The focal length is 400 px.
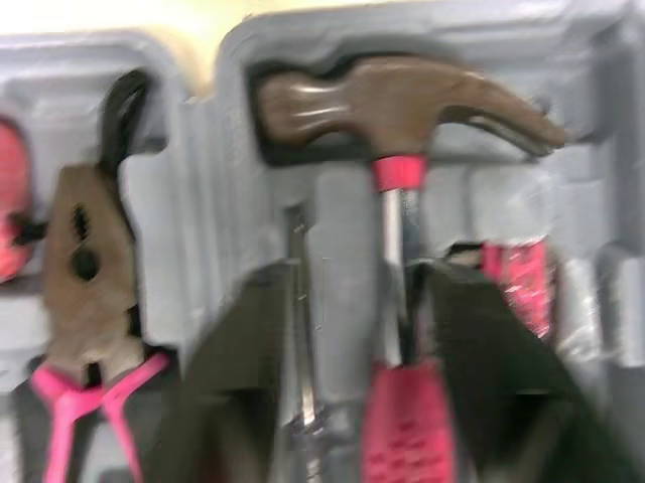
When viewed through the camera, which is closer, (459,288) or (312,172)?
(459,288)

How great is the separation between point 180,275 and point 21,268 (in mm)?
49

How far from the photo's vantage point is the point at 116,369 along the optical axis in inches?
4.35

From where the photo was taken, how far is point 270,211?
0.362 feet

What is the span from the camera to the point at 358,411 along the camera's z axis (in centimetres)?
11.5

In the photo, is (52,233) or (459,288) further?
(52,233)

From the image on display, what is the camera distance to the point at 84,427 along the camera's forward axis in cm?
11.5

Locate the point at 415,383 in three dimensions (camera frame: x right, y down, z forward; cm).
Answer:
(2.3, 3.6, 9.7)

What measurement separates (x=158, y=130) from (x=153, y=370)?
0.068 metres

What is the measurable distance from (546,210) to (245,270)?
0.083 meters

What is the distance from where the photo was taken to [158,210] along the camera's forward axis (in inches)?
4.27

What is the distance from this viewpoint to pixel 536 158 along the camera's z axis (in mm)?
110

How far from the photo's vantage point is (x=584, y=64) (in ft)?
0.360

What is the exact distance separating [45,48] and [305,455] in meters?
0.135

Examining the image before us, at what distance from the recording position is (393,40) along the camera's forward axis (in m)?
0.106

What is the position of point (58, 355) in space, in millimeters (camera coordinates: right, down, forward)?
(-74, 34, 111)

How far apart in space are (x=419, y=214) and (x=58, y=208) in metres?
0.100

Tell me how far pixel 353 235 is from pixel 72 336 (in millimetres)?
84

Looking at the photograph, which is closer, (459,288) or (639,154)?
(459,288)

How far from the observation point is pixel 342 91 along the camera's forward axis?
105mm

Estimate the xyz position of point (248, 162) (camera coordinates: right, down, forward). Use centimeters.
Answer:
(-2.0, -2.0, 10.8)
